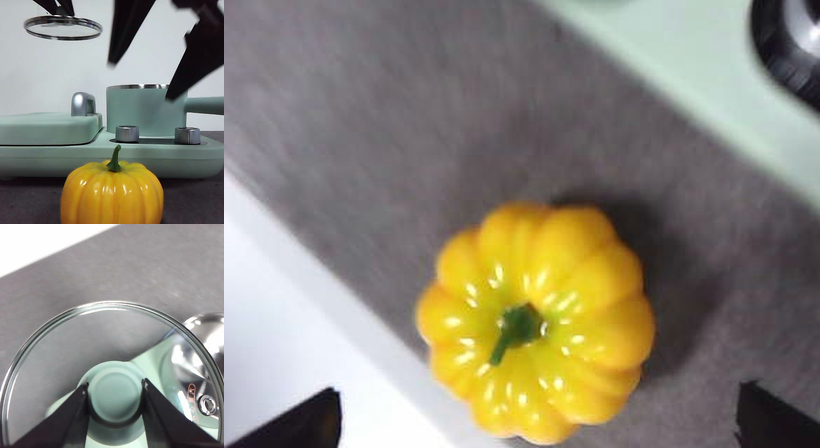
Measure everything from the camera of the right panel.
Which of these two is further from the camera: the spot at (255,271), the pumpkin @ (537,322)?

The spot at (255,271).

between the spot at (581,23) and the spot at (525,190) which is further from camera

The spot at (525,190).

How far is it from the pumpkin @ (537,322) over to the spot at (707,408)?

About 78 mm.

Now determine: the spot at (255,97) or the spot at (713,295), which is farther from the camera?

The spot at (255,97).

